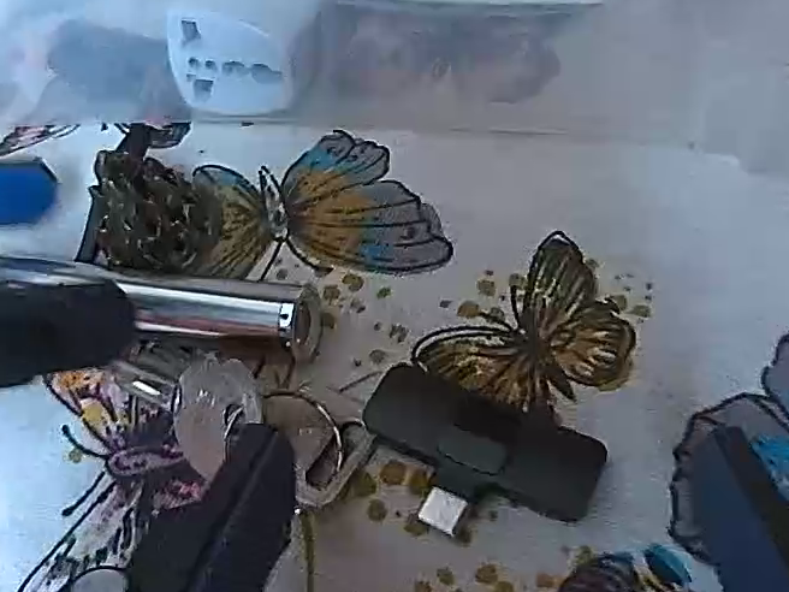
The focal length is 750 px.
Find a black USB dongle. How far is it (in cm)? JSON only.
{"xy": [492, 442], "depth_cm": 12.9}
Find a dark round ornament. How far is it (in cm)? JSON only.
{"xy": [148, 212], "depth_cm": 17.3}
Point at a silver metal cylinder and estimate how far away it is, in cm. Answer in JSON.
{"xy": [227, 311], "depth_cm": 14.6}
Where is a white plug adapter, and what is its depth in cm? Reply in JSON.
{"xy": [237, 55], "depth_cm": 17.8}
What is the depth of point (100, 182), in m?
0.18
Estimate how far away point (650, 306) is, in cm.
14.9
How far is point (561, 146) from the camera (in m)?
0.18
